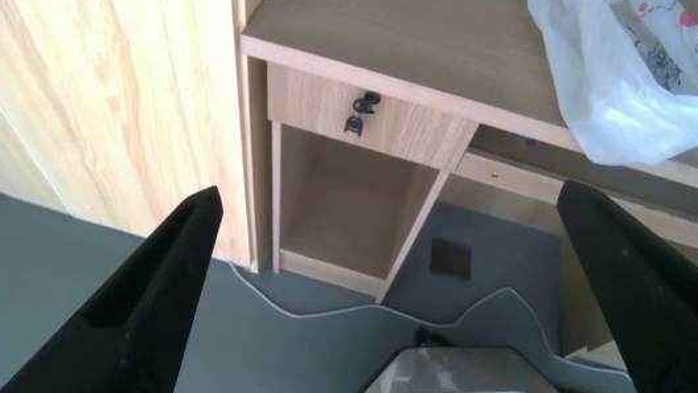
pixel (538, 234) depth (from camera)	128.3 cm.
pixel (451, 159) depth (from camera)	62.9 cm.
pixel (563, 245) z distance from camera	125.2 cm.
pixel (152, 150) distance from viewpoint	75.1 cm.
